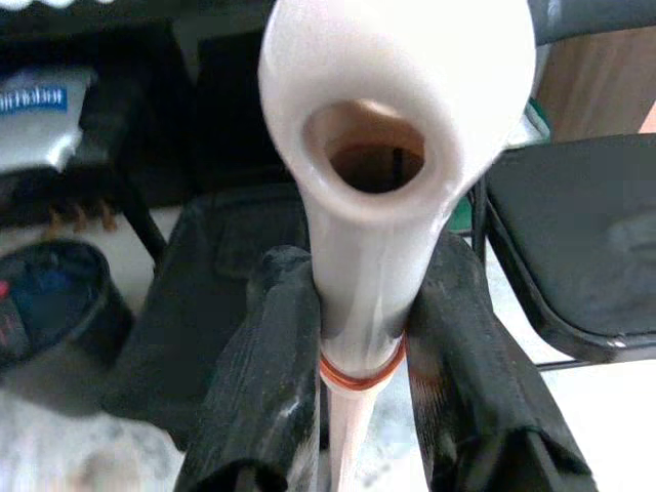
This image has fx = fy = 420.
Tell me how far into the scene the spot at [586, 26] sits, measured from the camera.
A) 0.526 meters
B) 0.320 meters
A
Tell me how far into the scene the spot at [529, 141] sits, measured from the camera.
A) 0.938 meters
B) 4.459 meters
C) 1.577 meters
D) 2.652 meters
A
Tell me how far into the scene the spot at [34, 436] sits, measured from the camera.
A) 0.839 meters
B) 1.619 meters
A
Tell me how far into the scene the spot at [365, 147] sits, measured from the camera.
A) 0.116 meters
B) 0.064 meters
B
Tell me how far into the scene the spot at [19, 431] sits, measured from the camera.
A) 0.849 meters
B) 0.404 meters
A
